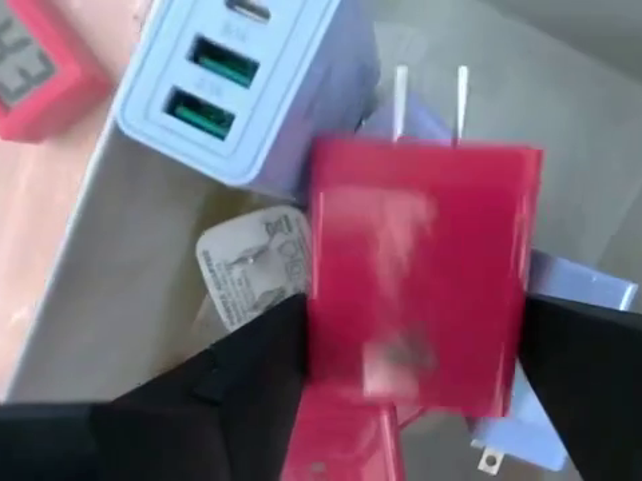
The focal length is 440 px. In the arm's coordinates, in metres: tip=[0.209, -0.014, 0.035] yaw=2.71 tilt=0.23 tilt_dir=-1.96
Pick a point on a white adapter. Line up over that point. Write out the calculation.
White adapter: pixel (253, 273)
Spot straight below the gripper: (416, 313)
Gap right in the image ~ -0.043 m
Gap up in the image ~ 0.009 m
Image right, in the arm's axes = (cos(yaw), sin(yaw)) = (cos(2.71), sin(2.71)) = (-0.908, 0.418)
Image up, in the arm's axes = (-sin(yaw), cos(yaw)) = (-0.418, -0.908)
Move = gap right * image right + gap up * image up = -0.043 * (-0.908, 0.418) + 0.009 * (-0.418, -0.908) = (0.035, -0.026) m
New position = tip + move = (0.209, -0.014) + (0.035, -0.026) = (0.244, -0.040) m
Length of the move = sqrt(0.035**2 + (-0.026)**2) = 0.044 m
Lined up to begin with (within 0.02 m)? 0.044 >= 0.02, so no
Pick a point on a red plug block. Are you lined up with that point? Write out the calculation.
Red plug block: pixel (416, 254)
Spot straight below the gripper: (416, 313)
Gap right in the image ~ -0.002 m
Gap up in the image ~ 0.019 m
Image right, in the arm's axes = (cos(yaw), sin(yaw)) = (cos(2.71), sin(2.71)) = (-0.908, 0.418)
Image up, in the arm's axes = (-sin(yaw), cos(yaw)) = (-0.418, -0.908)
Move = gap right * image right + gap up * image up = -0.002 * (-0.908, 0.418) + 0.019 * (-0.418, -0.908) = (-0.006, -0.018) m
New position = tip + move = (0.209, -0.014) + (-0.006, -0.018) = (0.203, -0.032) m
Length of the move = sqrt((-0.006)**2 + (-0.018)**2) = 0.019 m
Lined up (within 0.02 m)? 0.019 < 0.02, so yes
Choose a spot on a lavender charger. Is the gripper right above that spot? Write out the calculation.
Lavender charger: pixel (249, 94)
Spot straight below the gripper: (416, 313)
Gap right in the image ~ -0.031 m
Gap up in the image ~ 0.048 m
Image right, in the arm's axes = (cos(yaw), sin(yaw)) = (cos(2.71), sin(2.71)) = (-0.908, 0.418)
Image up, in the arm's axes = (-sin(yaw), cos(yaw)) = (-0.418, -0.908)
Move = gap right * image right + gap up * image up = -0.031 * (-0.908, 0.418) + 0.048 * (-0.418, -0.908) = (0.008, -0.057) m
New position = tip + move = (0.209, -0.014) + (0.008, -0.057) = (0.217, -0.071) m
Length of the move = sqrt(0.008**2 + (-0.057)**2) = 0.058 m
Lined up (within 0.02 m)? 0.058 >= 0.02, so no
